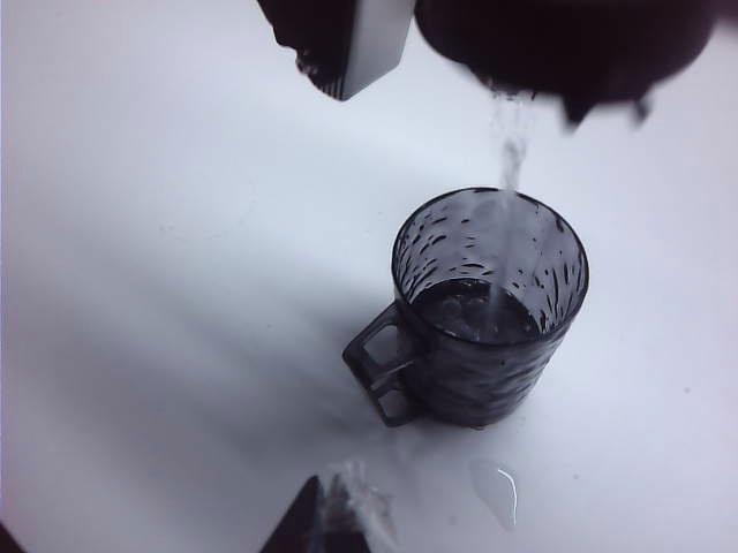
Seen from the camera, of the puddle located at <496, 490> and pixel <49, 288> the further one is pixel <49, 288>.
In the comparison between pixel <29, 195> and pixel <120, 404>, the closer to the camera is pixel <120, 404>.
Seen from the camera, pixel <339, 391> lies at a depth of 28.1 centimeters.
